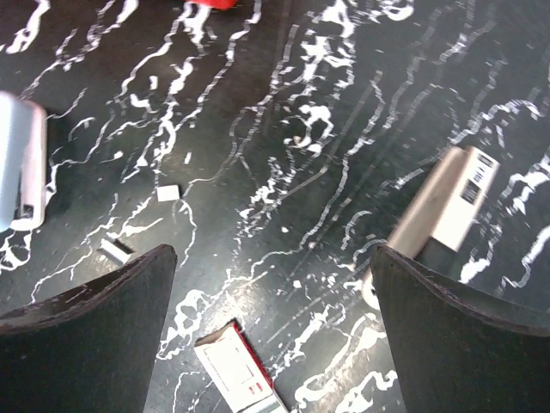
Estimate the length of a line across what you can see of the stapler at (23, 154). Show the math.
True span ≈ 10.5 cm
Edges: (23, 101), (23, 230)
Span in pixels = 230 − 101 = 129 px
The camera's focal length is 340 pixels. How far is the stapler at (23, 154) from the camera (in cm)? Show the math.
Depth = focal length × true span / span in pixels = 340 × 10.5 / 129 = 27.7 cm
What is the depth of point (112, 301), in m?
0.091
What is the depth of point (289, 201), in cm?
28.9
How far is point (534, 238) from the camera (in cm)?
29.4
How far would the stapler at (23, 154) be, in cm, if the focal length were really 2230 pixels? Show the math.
Depth = focal length × true span / span in pixels = 2230 × 10.5 / 129 = 181.5 cm
